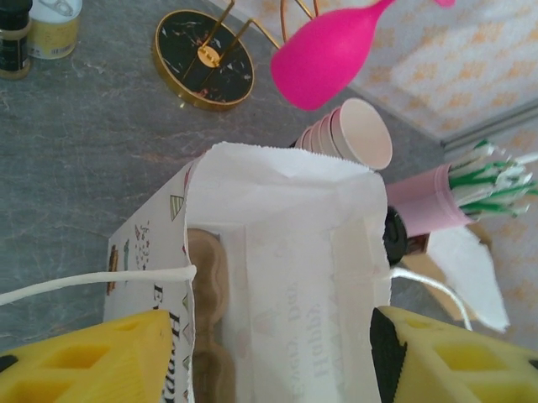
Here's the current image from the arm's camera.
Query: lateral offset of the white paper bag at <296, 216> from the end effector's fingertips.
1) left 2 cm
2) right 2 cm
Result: 2
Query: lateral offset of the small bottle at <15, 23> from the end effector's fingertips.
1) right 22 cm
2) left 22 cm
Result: 2
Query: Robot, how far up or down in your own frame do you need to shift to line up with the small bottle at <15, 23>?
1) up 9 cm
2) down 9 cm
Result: 1
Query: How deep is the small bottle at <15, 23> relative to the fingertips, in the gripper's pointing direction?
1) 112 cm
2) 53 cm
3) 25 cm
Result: 3
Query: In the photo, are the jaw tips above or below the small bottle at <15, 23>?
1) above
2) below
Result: 2
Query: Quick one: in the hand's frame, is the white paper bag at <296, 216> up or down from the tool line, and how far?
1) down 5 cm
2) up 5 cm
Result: 1
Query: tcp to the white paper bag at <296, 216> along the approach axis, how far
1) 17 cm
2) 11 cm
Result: 1
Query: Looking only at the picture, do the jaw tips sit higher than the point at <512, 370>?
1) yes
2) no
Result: 1
